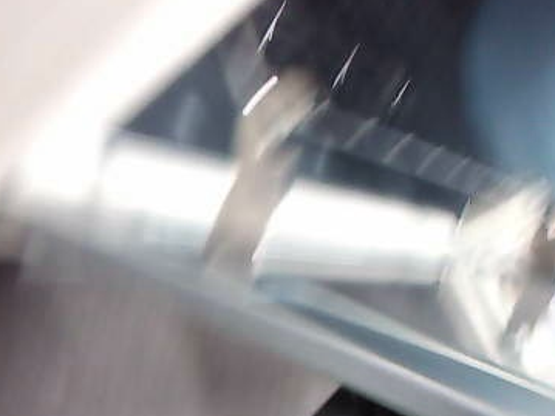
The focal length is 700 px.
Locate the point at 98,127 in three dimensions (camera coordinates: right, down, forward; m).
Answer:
(-0.040, -0.018, 0.168)

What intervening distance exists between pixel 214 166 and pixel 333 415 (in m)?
0.120

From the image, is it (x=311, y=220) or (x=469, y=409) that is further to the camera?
(x=311, y=220)

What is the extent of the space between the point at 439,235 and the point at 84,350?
20.0cm

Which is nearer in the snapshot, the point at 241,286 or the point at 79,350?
the point at 241,286

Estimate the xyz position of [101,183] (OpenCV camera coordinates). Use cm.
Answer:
(-4.5, -0.6, 19.1)

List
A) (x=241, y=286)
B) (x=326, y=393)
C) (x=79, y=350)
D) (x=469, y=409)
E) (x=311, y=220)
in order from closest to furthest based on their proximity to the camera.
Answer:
(x=469, y=409) → (x=241, y=286) → (x=79, y=350) → (x=311, y=220) → (x=326, y=393)

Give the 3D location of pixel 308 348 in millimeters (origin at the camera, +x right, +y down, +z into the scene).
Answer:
(5, 25, 124)

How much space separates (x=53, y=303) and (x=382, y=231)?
0.492 ft

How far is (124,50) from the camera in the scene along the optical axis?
14.5cm

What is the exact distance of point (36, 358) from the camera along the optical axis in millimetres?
223

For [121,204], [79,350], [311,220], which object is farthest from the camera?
[311,220]

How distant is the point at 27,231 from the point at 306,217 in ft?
0.383

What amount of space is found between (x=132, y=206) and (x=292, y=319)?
0.269 feet

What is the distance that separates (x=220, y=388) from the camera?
0.271m

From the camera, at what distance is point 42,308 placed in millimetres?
234

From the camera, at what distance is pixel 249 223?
212mm

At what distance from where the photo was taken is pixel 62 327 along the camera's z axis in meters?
0.236

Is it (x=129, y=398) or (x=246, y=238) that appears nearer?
(x=246, y=238)

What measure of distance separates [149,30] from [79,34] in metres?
0.013

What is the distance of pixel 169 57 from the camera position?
6.03 inches

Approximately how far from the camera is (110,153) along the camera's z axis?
188 mm

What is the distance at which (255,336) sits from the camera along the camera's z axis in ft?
0.442
